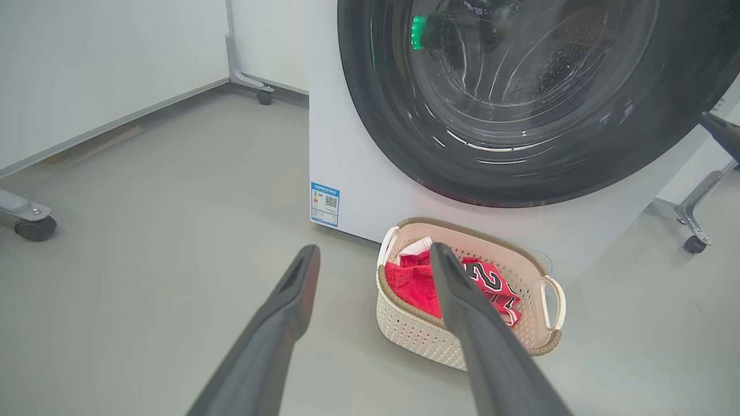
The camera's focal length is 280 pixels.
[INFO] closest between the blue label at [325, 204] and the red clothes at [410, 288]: the red clothes
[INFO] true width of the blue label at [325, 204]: 7 centimeters
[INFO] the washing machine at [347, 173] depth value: 56 centimeters
